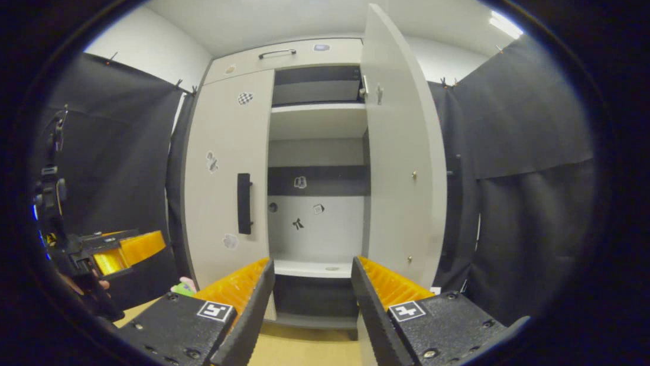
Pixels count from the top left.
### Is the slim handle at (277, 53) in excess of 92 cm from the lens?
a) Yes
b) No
b)

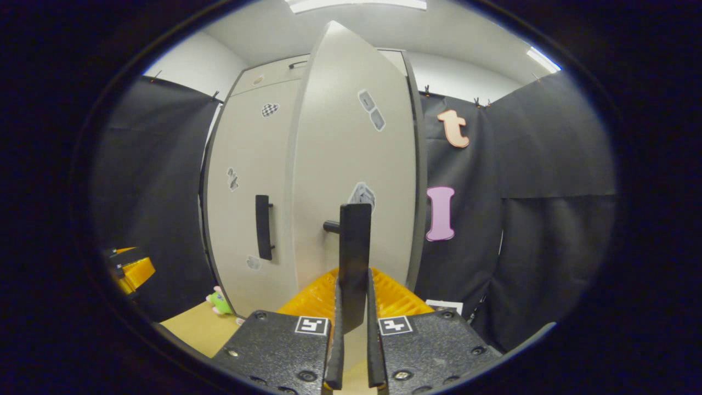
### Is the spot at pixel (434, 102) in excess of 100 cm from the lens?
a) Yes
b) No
b)

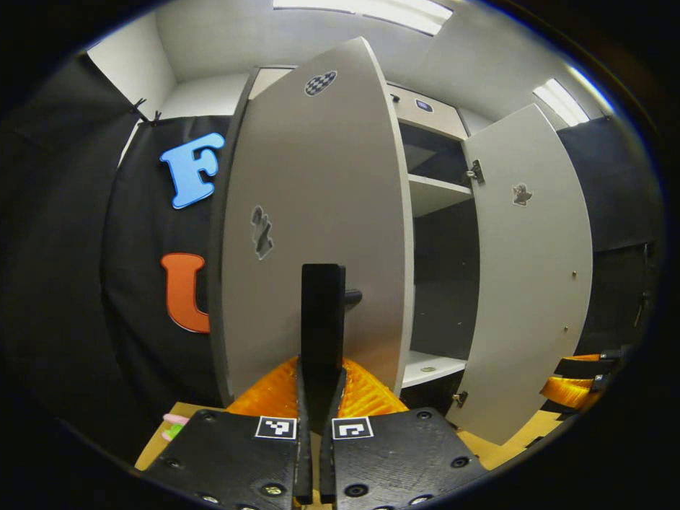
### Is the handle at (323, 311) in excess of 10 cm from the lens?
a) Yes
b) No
a)

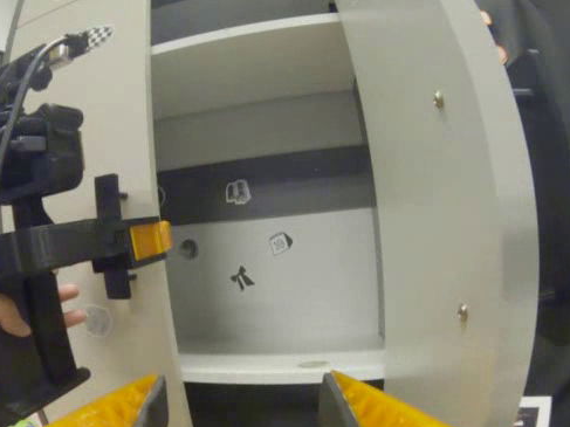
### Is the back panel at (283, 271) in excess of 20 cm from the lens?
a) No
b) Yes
b)

